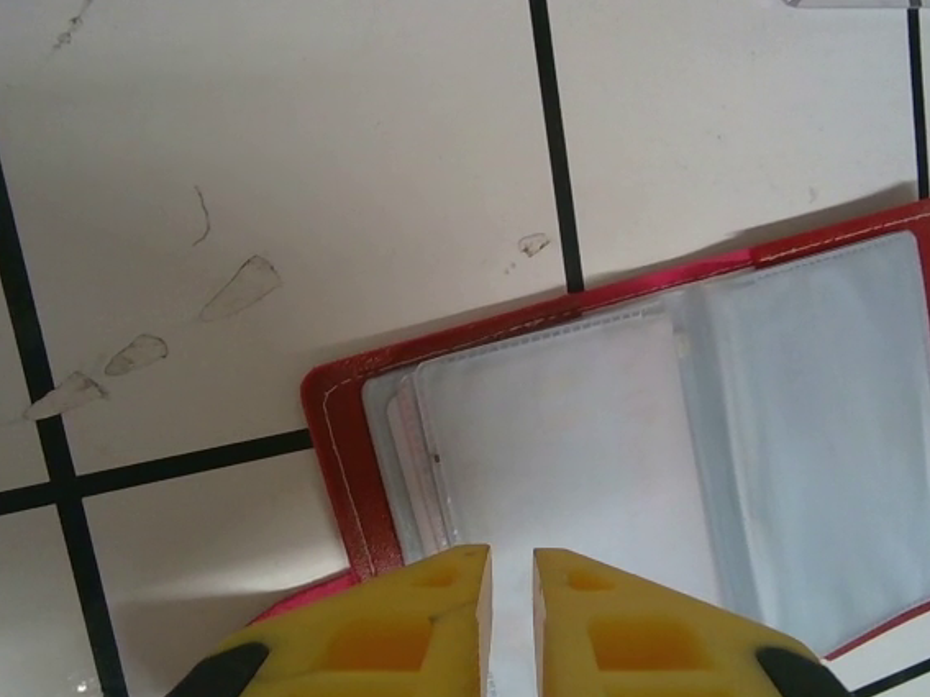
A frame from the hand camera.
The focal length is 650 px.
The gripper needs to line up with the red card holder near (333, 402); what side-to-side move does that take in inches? Left 1.3 in
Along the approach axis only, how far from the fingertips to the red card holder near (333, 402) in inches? Approx. 1.4 in
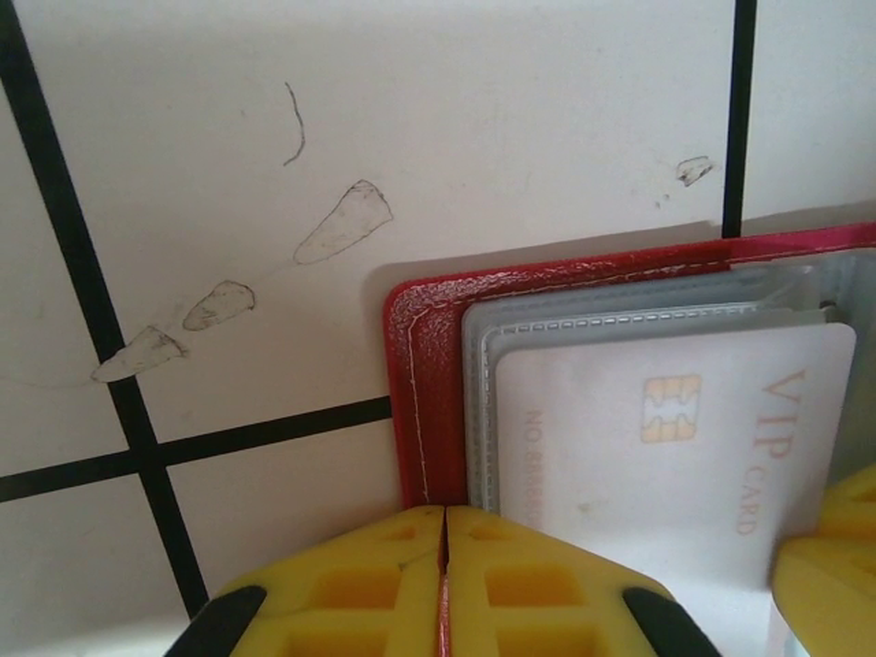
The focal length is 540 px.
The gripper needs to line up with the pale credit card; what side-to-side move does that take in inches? Right 1.4 in
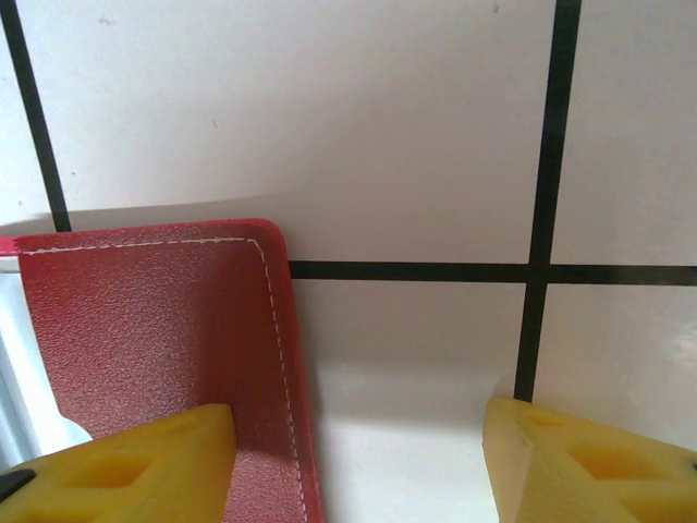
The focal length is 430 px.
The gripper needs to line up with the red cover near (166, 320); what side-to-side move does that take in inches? Left 1.6 in
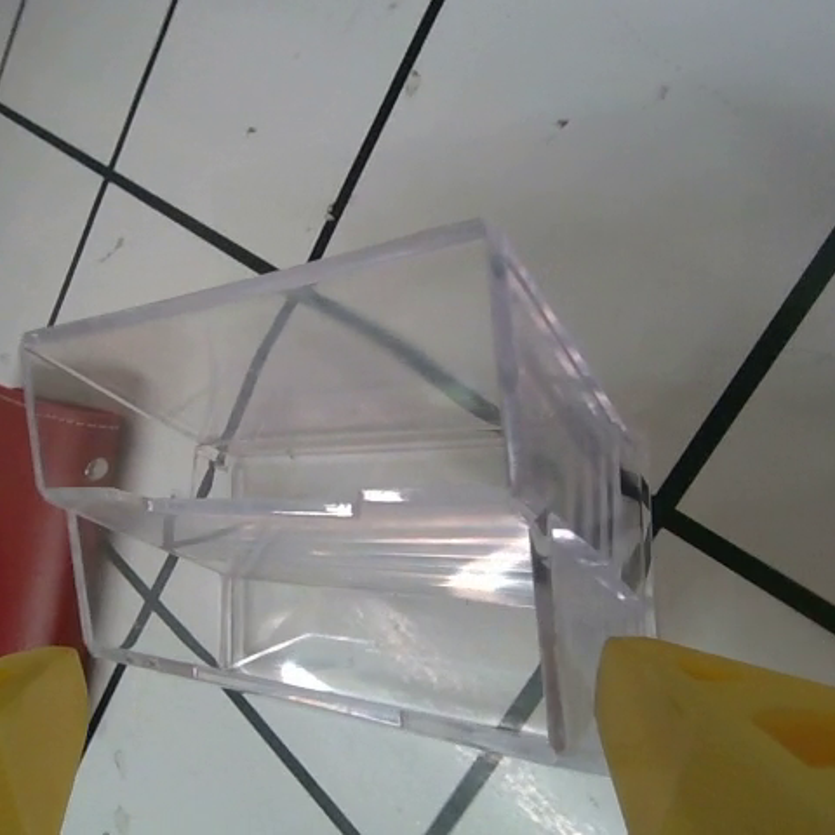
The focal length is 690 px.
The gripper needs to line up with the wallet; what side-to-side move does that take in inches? Left 4.0 in
